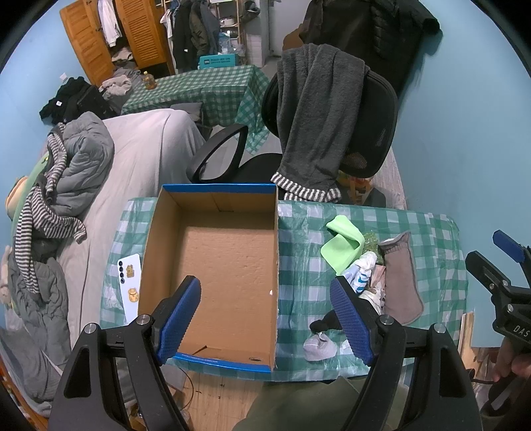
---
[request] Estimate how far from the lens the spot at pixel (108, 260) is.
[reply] The distance between the lens and the spot at pixel (108, 260) is 40.6 centimetres.
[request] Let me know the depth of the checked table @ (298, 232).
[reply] In this image, the depth of the checked table @ (298, 232) is roughly 43.2 centimetres.
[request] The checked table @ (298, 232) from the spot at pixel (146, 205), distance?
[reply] The segment joining the checked table @ (298, 232) and the spot at pixel (146, 205) has a length of 38.9 centimetres.
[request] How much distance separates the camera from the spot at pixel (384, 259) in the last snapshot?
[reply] The depth of the spot at pixel (384, 259) in the last snapshot is 39.2 centimetres.
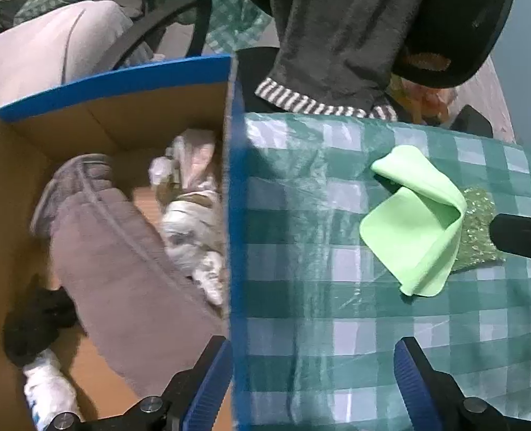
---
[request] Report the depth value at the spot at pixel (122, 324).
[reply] The spot at pixel (122, 324) has a depth from the camera of 20.6 centimetres.
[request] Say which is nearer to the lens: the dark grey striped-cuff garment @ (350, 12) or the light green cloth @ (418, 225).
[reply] Between the dark grey striped-cuff garment @ (350, 12) and the light green cloth @ (418, 225), the one closer to the camera is the light green cloth.
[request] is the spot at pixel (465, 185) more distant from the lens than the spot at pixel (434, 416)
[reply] yes
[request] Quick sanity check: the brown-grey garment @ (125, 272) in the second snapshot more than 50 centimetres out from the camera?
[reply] no
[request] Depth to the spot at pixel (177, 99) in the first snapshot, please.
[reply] The distance between the lens and the spot at pixel (177, 99) in the first snapshot is 125.7 centimetres.
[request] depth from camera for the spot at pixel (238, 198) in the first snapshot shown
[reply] The spot at pixel (238, 198) in the first snapshot shown sits 38.8 centimetres from the camera.
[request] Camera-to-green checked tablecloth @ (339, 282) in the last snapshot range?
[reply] The green checked tablecloth @ (339, 282) in the last snapshot is at a depth of 24.8 centimetres.
